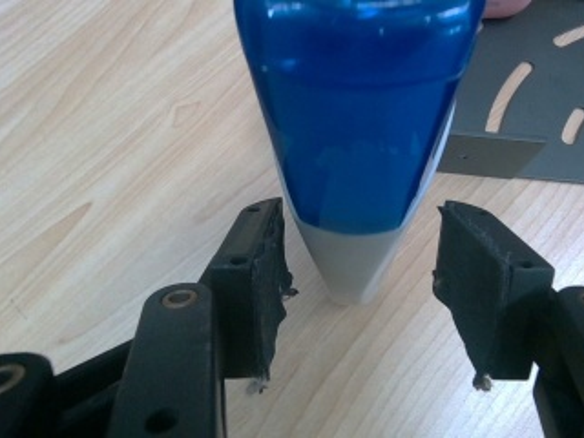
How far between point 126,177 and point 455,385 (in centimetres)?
20.6

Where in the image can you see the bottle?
(360, 117)

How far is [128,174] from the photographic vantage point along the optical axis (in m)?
0.236

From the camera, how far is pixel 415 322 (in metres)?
0.189

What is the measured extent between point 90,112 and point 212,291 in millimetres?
220

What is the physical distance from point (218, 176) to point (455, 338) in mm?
151

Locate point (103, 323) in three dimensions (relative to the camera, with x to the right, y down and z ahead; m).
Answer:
(-0.096, 0.054, 0.211)

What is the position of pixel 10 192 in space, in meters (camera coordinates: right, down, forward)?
(-0.162, -0.015, 0.243)

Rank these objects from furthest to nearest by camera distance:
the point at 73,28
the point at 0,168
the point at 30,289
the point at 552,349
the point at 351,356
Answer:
1. the point at 73,28
2. the point at 0,168
3. the point at 30,289
4. the point at 351,356
5. the point at 552,349

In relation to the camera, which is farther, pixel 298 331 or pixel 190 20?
pixel 190 20

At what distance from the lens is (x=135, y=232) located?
0.734 feet

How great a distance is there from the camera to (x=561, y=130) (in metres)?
0.205

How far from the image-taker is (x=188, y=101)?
246mm

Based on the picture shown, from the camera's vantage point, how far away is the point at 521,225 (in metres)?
0.194

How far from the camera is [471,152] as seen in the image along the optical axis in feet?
0.598

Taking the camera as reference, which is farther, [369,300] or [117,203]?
[117,203]

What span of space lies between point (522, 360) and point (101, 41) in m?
0.296

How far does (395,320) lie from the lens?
0.624ft
